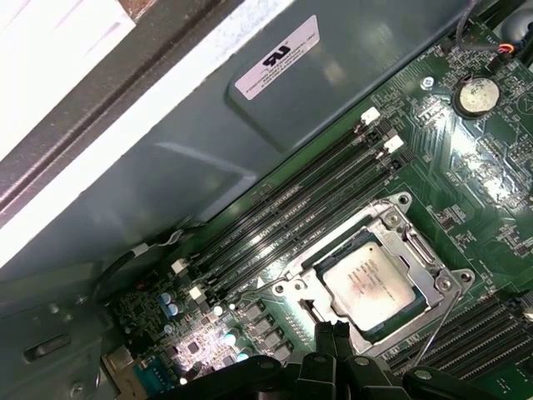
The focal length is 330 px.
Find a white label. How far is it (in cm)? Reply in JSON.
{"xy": [304, 37], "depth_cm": 9.8}
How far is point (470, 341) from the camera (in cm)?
18.3
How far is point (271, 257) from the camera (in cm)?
21.2
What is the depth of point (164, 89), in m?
0.07
